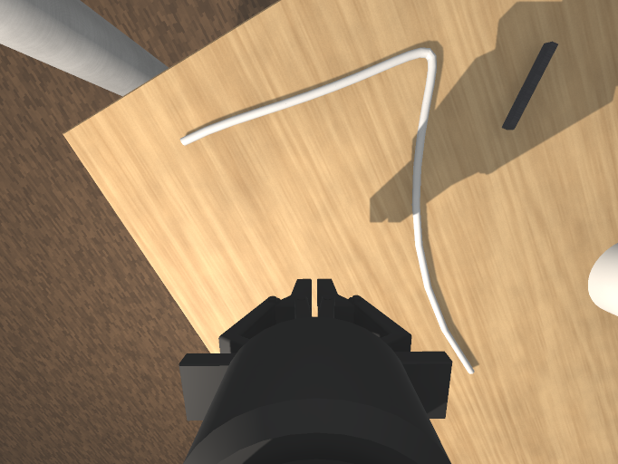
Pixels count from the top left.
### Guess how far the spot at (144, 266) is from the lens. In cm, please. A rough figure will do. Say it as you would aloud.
One hundred sixteen centimetres

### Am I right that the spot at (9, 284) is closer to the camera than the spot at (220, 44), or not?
No

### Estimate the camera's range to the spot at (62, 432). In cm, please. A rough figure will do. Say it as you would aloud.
One hundred forty centimetres

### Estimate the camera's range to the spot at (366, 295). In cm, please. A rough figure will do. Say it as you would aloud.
Twenty-one centimetres

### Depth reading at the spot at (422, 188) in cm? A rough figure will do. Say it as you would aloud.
Nineteen centimetres

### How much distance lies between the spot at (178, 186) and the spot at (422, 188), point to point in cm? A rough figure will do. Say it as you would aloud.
Nineteen centimetres

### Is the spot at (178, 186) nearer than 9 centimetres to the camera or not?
No

